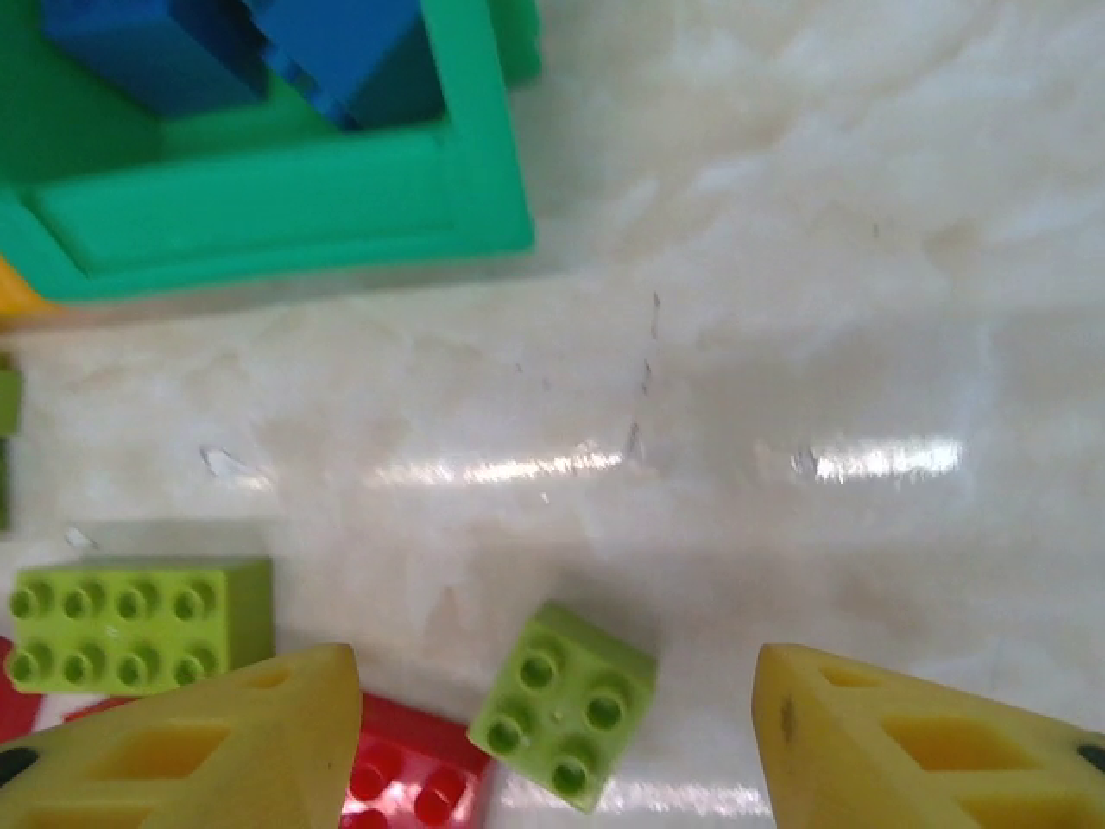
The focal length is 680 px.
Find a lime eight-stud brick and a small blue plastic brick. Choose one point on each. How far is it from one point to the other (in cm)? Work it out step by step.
Lime eight-stud brick: pixel (106, 626), depth ≈ 17.1 cm
Small blue plastic brick: pixel (182, 56), depth ≈ 16.1 cm
Gap in the image plane ≈ 14.1 cm
Depth gap = 17.1 − 16.1 = 1.0 cm
Straight-line distance = √(gap in the image plane² + depth gap²) = √(14.1² + 1.0²) = 14.1 cm
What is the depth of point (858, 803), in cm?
6.4
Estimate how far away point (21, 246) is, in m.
0.149
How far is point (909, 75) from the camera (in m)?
0.156
